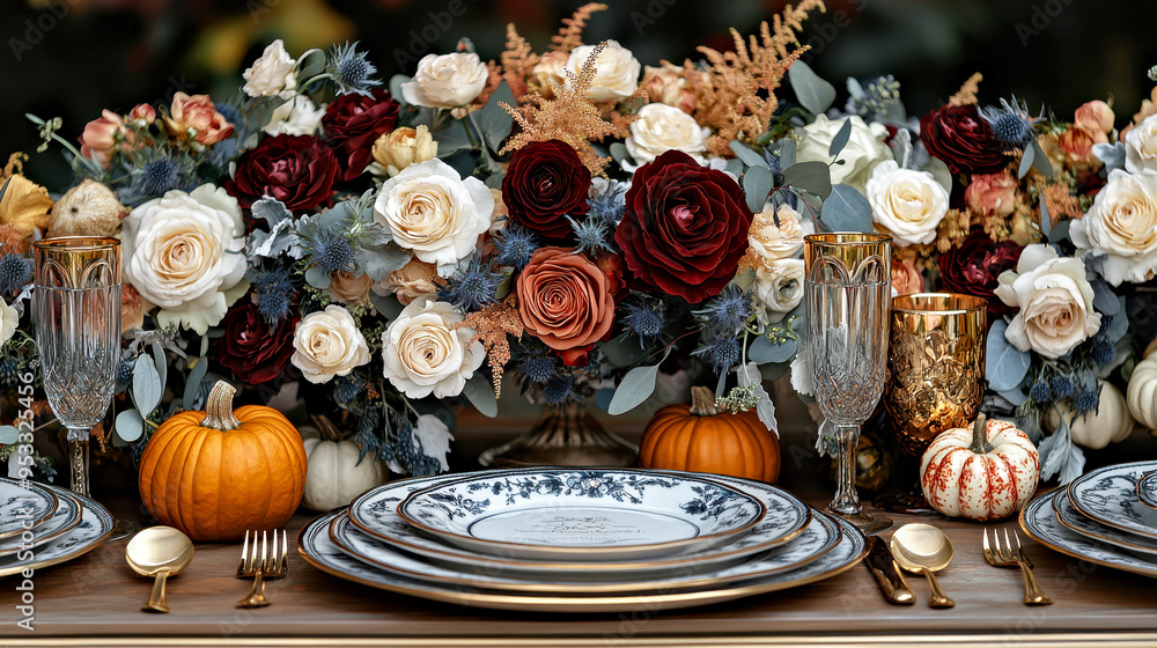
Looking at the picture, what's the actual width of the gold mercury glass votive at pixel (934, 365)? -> 65 millimetres, roughly.
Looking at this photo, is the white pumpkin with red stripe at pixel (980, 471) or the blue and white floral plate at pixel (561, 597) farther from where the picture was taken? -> The white pumpkin with red stripe is farther.
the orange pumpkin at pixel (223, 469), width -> I'd put it at 104 millimetres.
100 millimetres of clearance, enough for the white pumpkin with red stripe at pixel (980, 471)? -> Yes.
